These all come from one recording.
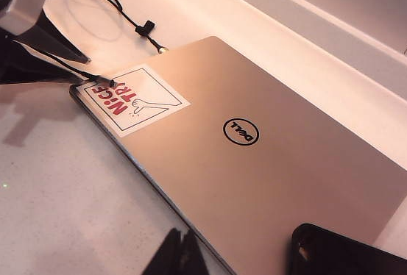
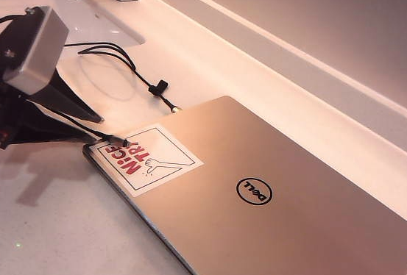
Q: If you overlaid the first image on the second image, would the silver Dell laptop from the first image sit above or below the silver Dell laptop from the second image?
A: above
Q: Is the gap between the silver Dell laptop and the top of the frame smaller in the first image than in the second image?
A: yes
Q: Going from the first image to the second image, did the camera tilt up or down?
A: up
